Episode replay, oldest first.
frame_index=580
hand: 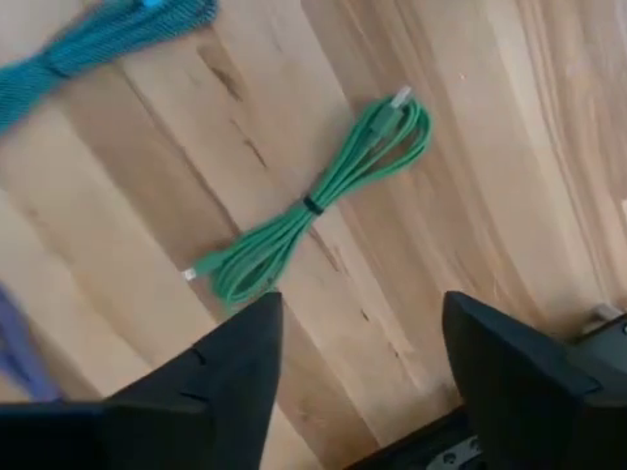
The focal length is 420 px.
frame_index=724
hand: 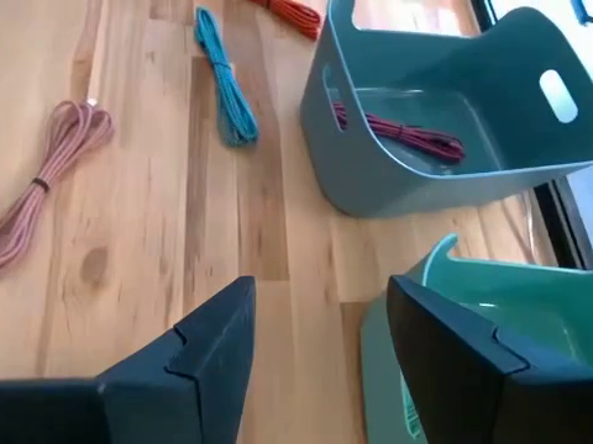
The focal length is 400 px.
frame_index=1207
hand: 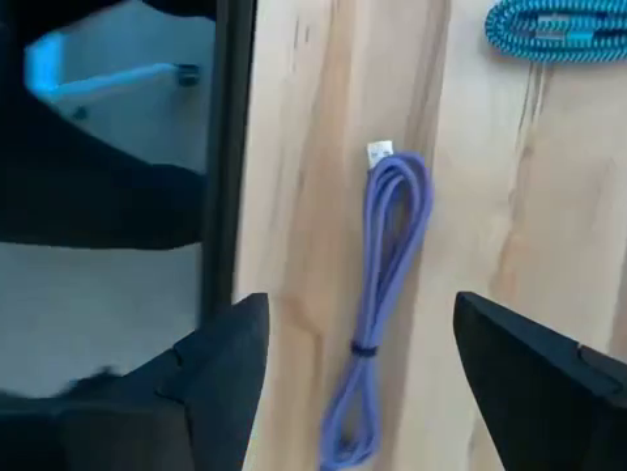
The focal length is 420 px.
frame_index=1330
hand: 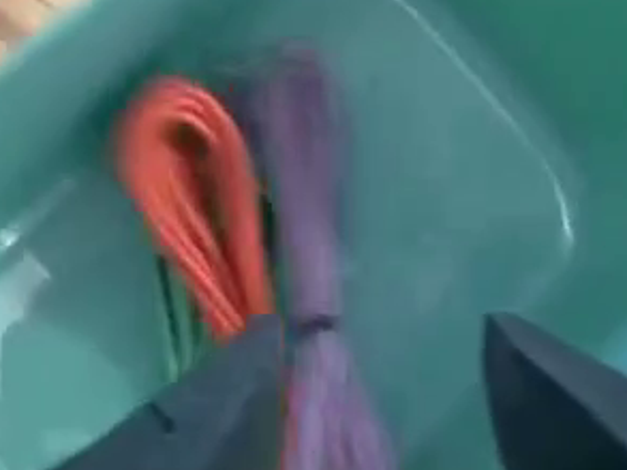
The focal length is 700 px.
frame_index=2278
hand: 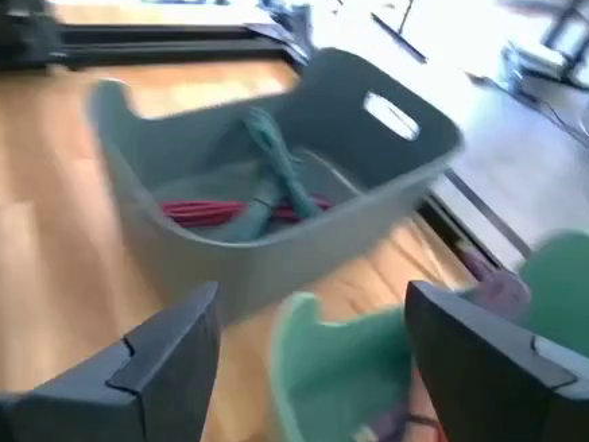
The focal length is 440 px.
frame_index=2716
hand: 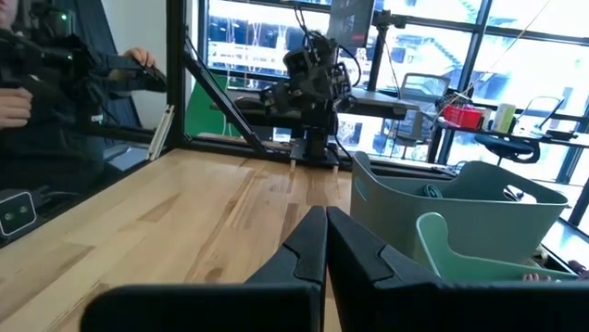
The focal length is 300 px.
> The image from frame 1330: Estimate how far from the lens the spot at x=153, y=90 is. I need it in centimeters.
20.0 cm
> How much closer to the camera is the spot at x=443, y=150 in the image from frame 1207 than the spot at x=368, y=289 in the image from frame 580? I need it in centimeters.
7.0 cm
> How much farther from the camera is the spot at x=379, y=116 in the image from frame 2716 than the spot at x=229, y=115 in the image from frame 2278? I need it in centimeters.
76.1 cm
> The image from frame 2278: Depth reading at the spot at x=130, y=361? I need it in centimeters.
6.4 cm
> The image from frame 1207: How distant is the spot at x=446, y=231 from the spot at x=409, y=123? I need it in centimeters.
5.4 cm
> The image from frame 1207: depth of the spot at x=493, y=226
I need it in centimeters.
19.3 cm
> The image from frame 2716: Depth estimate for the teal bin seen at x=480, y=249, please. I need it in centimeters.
38.4 cm
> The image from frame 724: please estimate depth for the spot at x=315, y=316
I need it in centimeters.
33.7 cm
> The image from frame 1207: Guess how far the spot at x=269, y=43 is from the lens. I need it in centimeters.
21.4 cm
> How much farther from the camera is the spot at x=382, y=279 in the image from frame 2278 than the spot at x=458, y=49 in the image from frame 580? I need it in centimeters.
17.1 cm
